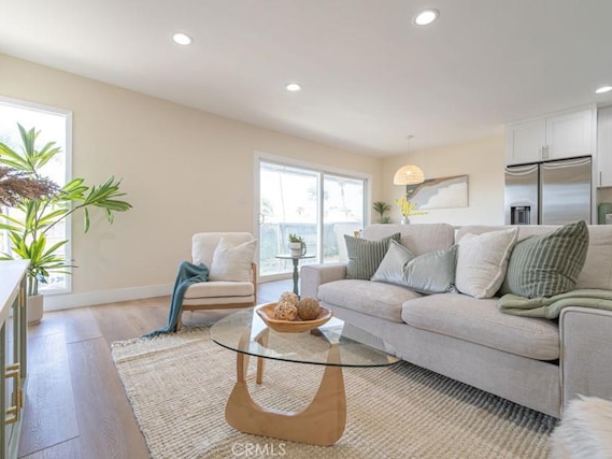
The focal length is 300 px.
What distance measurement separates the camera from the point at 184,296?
8.11 feet

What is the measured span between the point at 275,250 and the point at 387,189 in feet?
10.8

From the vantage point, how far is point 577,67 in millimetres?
3059

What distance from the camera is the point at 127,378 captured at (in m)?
1.75

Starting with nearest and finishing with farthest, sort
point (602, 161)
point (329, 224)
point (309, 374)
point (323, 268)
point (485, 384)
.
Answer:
point (485, 384)
point (309, 374)
point (323, 268)
point (602, 161)
point (329, 224)

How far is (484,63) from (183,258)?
4070 millimetres

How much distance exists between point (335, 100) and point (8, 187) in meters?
3.39

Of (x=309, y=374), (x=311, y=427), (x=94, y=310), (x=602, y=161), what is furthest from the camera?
(x=602, y=161)

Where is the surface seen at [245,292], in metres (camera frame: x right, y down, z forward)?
(-0.54, 0.56, 2.64)

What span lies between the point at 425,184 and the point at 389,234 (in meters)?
4.06

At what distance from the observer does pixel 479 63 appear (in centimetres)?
299

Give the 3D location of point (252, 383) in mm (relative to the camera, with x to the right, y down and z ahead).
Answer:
(-312, 883, 1705)

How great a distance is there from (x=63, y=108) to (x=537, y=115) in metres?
5.98

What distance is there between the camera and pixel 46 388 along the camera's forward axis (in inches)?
64.1

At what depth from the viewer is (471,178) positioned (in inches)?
224

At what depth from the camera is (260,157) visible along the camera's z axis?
480cm

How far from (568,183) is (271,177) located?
4.23 m

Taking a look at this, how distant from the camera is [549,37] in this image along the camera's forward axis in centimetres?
258

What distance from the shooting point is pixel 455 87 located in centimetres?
349

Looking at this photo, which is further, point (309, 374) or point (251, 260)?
point (251, 260)

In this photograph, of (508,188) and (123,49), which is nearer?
(123,49)

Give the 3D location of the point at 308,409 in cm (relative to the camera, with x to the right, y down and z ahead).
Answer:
(1, 78, 129)

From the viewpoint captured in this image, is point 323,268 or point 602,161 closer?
point 323,268
